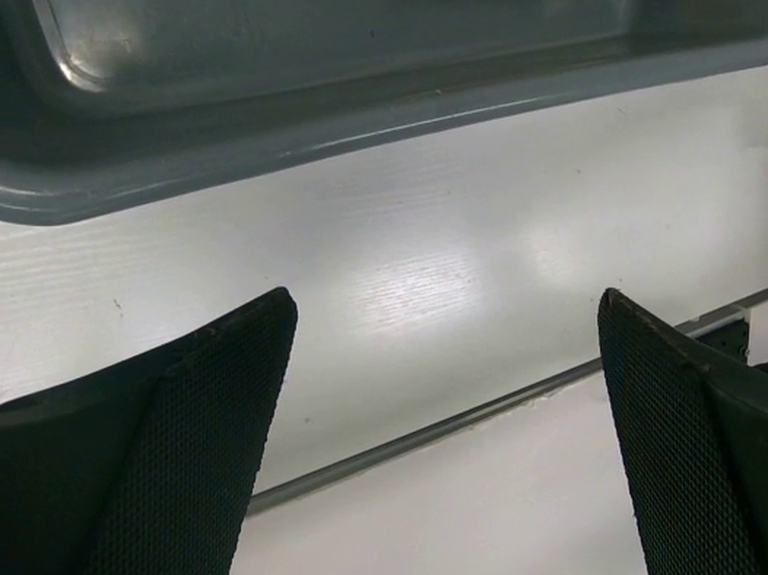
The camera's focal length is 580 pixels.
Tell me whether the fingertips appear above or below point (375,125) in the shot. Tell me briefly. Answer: In the shot, the fingertips are below point (375,125).
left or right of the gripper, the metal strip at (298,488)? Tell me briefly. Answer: Left, no doubt.
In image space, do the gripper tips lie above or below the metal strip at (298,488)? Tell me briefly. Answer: The gripper tips appear above the metal strip at (298,488) in the picture.
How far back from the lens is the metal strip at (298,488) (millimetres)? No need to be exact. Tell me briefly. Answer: Estimated at 438 millimetres.
